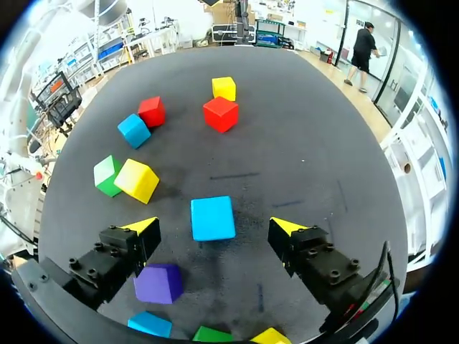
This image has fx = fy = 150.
Q1. Could you tell me the width of the blue cube (centimetres)? Tell me briefly.
A1. Measured across, the blue cube comes to 3.1 centimeters.

Q2. Please report the distance between the lens and the blue cube. Measure in centimetres. Tell me briefly.
A2. From the lens, the blue cube is about 10.4 centimeters away.

